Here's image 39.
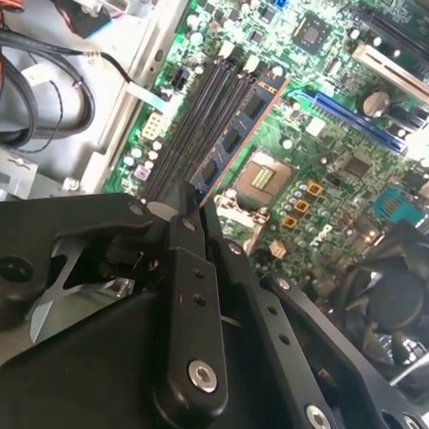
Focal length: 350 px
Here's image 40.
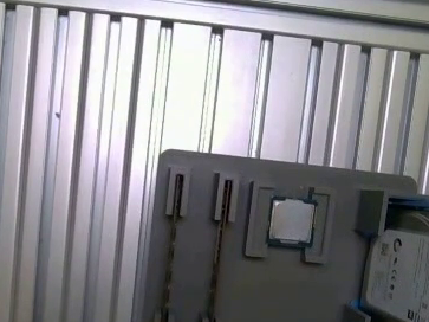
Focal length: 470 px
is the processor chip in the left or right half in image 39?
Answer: right
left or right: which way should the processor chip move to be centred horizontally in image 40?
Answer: left
